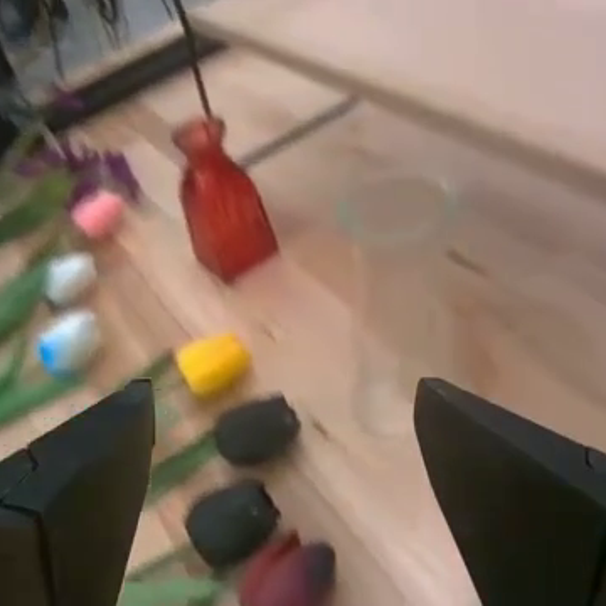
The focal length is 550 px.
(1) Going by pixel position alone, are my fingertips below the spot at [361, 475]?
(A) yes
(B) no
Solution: B
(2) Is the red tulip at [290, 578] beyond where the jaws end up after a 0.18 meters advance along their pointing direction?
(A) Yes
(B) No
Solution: B
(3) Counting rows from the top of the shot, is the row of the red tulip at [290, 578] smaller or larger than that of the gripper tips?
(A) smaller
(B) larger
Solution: B
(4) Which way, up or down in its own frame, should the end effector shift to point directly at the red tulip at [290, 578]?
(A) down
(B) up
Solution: A
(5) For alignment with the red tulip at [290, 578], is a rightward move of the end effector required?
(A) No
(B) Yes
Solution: B
